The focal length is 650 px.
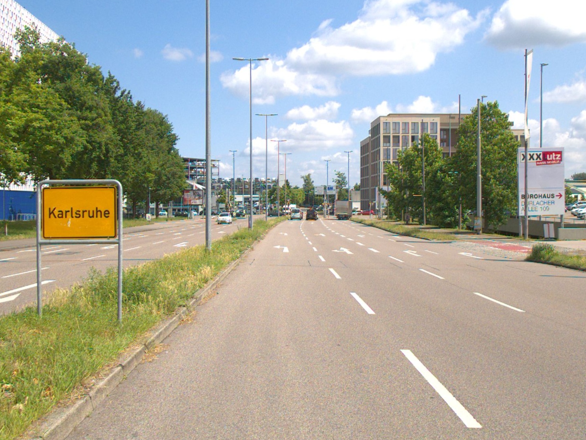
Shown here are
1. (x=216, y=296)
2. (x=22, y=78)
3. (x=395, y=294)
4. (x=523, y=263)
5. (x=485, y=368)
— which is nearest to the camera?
(x=485, y=368)

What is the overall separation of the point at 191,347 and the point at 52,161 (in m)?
40.9

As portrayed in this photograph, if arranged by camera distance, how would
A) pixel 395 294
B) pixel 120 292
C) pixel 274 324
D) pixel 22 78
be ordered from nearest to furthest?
pixel 274 324
pixel 120 292
pixel 395 294
pixel 22 78

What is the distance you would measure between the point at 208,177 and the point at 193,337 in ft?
44.2

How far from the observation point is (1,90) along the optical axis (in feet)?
126

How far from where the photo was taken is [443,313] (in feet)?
34.6

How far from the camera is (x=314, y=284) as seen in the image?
1486 centimetres

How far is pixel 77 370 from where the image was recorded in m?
5.06

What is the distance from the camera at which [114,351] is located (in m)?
6.17

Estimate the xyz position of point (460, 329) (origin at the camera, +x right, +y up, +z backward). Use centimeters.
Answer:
(226, -141, -880)

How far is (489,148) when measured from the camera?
5025cm

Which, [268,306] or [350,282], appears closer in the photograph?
[268,306]

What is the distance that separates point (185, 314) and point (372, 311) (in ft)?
9.94

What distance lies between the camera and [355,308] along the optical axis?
10.9 m

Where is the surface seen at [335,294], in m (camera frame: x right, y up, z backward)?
(0.84, -1.40, -12.79)

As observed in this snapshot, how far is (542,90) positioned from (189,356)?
56.0m

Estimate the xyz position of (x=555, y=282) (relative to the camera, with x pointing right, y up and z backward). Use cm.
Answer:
(658, -150, -1627)

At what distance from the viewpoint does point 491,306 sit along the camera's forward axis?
455 inches

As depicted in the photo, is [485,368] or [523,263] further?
[523,263]

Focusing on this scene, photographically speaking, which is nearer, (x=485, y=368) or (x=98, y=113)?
(x=485, y=368)

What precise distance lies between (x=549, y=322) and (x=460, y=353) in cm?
338

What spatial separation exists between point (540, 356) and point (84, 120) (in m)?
49.3

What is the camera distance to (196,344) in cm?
753
